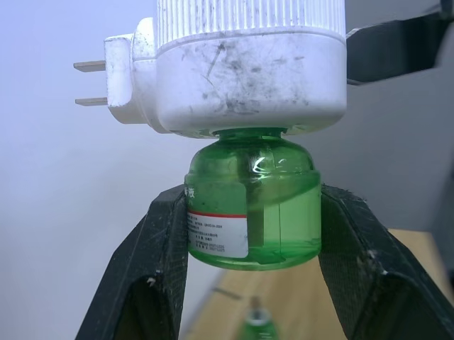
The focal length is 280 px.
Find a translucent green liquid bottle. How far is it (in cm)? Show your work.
Location: (252, 182)
Edges: (188, 199), (320, 199)
Size in pixels = 320 − 188 = 132 px
Physical size ≈ 3.6 cm
Depth = focal length × physical size / size in pixels = 280 × 3.6 / 132 = 7.6 cm
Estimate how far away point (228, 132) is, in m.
0.073
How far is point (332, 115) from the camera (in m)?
0.066
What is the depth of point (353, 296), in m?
0.066
